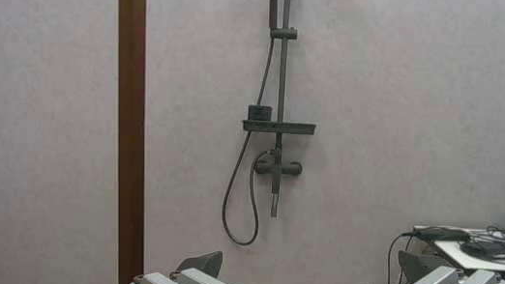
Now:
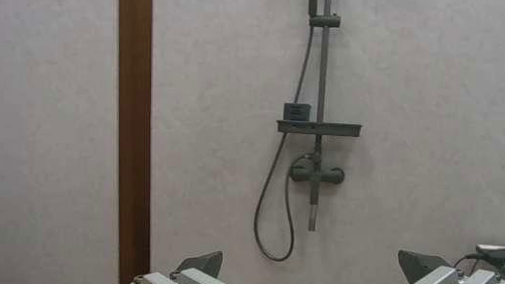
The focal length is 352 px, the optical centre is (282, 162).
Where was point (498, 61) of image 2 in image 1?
[430, 70]
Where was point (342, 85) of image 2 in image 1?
[299, 89]
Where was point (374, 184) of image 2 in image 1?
[328, 175]
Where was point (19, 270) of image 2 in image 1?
out of view
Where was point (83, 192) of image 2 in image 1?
[61, 187]
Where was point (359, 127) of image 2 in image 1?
[314, 126]
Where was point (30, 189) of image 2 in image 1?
[7, 185]
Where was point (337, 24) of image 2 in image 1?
[294, 37]
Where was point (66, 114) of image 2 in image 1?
[43, 114]
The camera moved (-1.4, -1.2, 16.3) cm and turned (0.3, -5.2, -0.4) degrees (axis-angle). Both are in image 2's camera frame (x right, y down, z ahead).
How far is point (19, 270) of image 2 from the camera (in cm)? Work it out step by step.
Same point in image 1: out of view, so can't triangulate
Depth by eye ≈ 137.9 cm
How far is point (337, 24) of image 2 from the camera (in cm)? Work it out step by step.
Same point in image 1: (294, 37)
Lens distortion: small
Without the rotation = (294, 37) rotated by (-0.3, 5.2, 0.4) degrees = (327, 38)
Parallax in y = 38 - 24 = 14 px
Pixels from centre = 38 - 162 = -124 px
Depth = (focal length * move down - pixels from centre * move ahead) / parallax = (352 * (-1.2) - (-124) * 16.3) / 14 = (-422.4 - (-2021.2)) / 14 = 1598.8 / 14 = 114.2 cm
